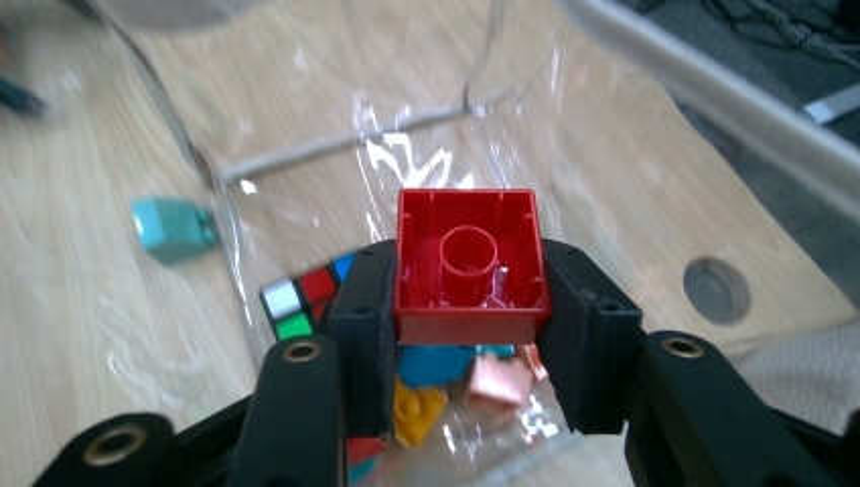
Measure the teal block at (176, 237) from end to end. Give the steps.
True size ~ 3.8 cm
Endpoints: (169, 199), (181, 261)
Apparent size = sqrt((181 - 169)**2 + (261 - 199)**2) = 63 px
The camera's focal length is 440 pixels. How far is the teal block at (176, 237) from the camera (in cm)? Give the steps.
Depth = focal length * true size / apparent size = 440 * 3.8 / 63 = 26.5 cm
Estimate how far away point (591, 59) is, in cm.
38.8
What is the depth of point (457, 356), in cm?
22.5
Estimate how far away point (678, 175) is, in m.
0.35
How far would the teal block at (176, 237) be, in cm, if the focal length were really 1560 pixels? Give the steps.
Depth = focal length * true size / apparent size = 1560 * 3.8 / 63 = 94.1 cm
